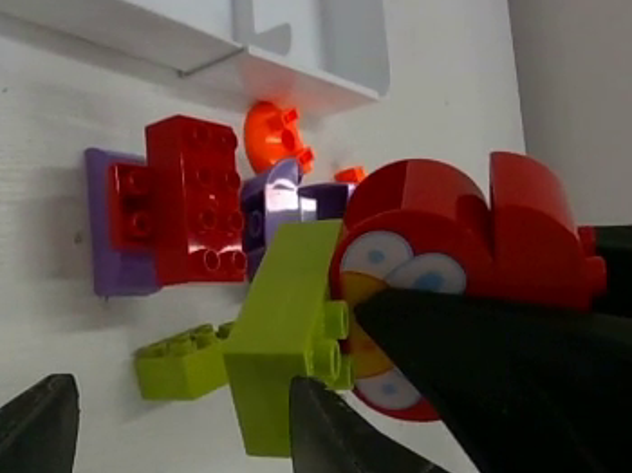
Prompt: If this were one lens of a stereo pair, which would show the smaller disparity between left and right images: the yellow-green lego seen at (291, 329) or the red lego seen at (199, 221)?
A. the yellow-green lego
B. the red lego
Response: B

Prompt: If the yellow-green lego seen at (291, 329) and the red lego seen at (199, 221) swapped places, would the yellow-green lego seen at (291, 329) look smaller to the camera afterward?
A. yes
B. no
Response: A

